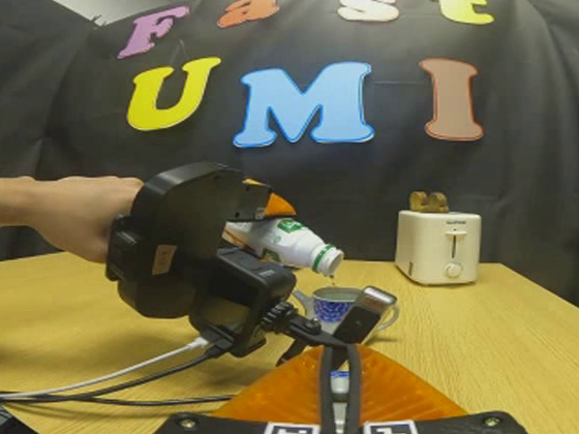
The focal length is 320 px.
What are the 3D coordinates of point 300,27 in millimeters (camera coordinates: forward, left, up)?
(755, -14, 648)

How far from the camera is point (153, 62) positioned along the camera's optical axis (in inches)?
32.89

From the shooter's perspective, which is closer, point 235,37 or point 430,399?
point 430,399

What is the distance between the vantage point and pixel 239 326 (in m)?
0.22

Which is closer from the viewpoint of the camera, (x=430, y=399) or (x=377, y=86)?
(x=430, y=399)

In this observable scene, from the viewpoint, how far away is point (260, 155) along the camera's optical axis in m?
0.79

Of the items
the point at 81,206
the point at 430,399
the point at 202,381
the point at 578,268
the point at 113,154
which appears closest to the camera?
the point at 430,399

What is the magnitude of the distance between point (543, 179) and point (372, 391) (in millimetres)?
872

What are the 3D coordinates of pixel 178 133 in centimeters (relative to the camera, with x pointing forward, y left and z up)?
(82.7, 32.1, 27.5)

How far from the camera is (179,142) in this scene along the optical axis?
827 millimetres

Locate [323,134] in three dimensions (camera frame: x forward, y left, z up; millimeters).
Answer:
(763, -81, 236)

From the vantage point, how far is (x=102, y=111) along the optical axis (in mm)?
854

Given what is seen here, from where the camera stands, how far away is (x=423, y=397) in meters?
0.08

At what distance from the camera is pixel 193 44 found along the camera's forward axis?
81.3 centimetres

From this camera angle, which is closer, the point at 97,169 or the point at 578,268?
the point at 578,268

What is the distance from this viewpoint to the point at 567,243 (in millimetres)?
605

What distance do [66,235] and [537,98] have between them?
1066 millimetres

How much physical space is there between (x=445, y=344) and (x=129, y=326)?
39.2cm

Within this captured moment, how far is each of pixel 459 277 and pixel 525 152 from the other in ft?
1.57

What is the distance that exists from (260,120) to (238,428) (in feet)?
2.65

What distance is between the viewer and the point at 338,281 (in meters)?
0.60

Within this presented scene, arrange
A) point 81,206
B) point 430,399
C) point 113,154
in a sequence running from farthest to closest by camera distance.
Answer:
point 113,154 > point 81,206 > point 430,399

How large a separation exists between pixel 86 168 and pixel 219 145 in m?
0.49
